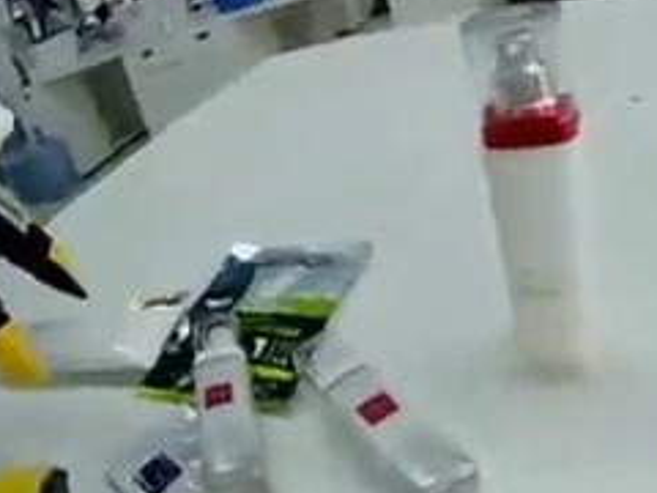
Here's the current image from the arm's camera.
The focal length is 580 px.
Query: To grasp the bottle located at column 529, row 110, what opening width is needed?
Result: My estimate is 3.6 centimeters.
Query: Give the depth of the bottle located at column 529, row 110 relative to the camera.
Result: I'd say 20.4 centimeters.
